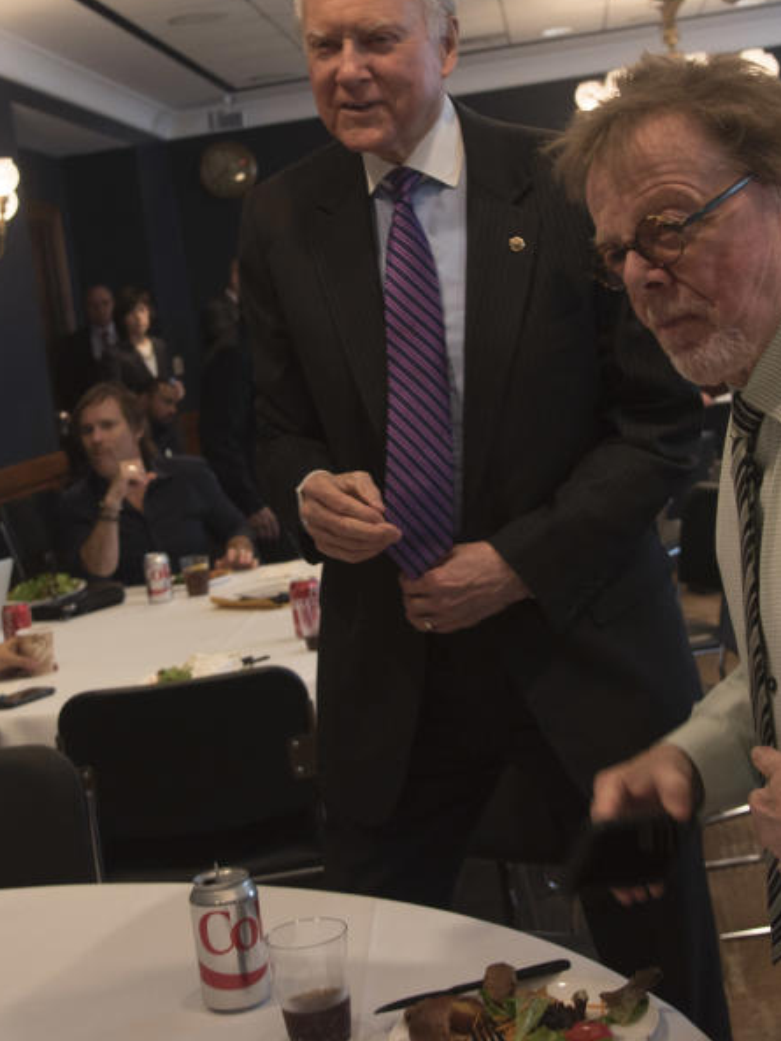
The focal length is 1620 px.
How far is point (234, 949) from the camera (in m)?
1.519
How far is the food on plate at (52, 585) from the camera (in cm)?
449.2
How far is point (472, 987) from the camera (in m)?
1.428
